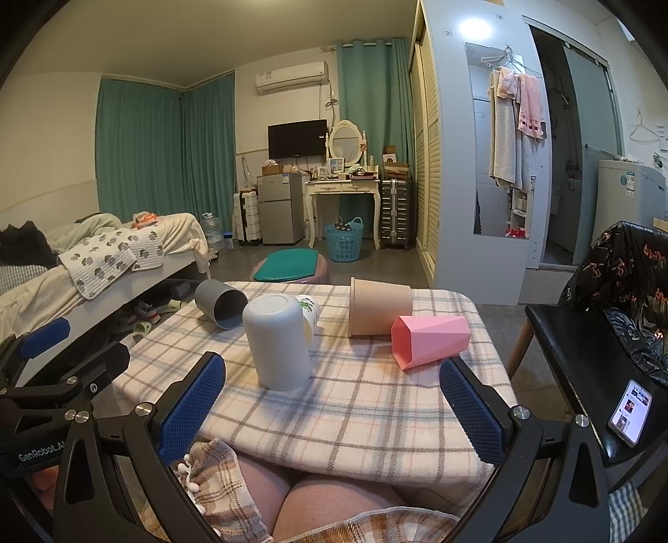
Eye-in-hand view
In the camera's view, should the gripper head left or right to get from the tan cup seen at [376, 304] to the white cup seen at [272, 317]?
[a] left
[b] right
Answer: [a] left
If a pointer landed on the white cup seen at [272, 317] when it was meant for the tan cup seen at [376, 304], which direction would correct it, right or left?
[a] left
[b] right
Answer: [b] right
